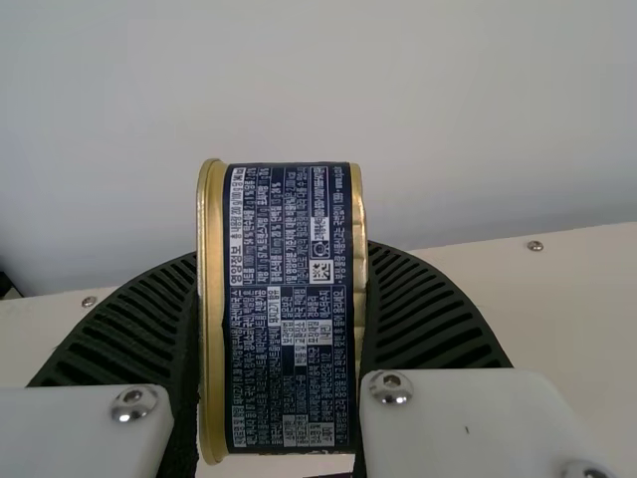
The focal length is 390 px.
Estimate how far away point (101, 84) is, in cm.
32.6
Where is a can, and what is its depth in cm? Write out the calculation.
Position in the image: (282, 234)
Edge pixels: (282, 163), (282, 452)
Apparent size = 452 - 163 = 289 px
Real size ≈ 7.7 cm
Depth = focal length * real size / apparent size = 390 * 7.7 / 289 = 10.4 cm
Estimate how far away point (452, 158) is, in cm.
38.1
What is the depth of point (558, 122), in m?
0.357
